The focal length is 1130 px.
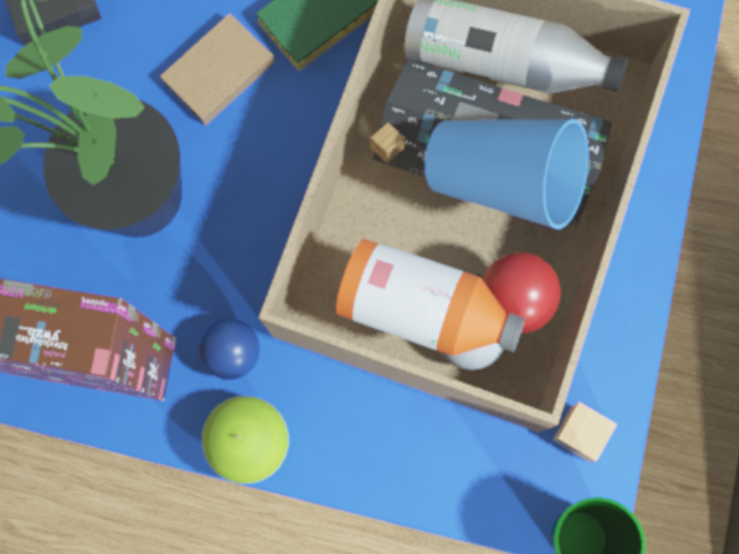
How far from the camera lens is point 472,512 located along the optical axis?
3.407 feet

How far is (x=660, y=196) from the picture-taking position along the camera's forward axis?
109.1 centimetres

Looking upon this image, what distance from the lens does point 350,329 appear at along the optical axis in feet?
3.507

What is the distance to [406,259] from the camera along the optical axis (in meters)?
0.946

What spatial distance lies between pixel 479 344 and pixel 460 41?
0.905 ft

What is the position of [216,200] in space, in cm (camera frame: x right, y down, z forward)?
(-15.0, -7.5, 109.9)

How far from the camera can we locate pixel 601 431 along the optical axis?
101.4 centimetres

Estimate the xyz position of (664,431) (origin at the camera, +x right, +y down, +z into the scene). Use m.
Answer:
(0.433, 0.226, 1.707)

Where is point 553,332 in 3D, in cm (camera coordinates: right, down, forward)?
(17.0, 5.1, 106.5)

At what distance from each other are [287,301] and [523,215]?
9.38 inches

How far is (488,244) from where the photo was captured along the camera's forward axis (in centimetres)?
108.2

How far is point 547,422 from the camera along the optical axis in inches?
37.15

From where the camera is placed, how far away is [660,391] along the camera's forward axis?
5.635ft

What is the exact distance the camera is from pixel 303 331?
0.951 m
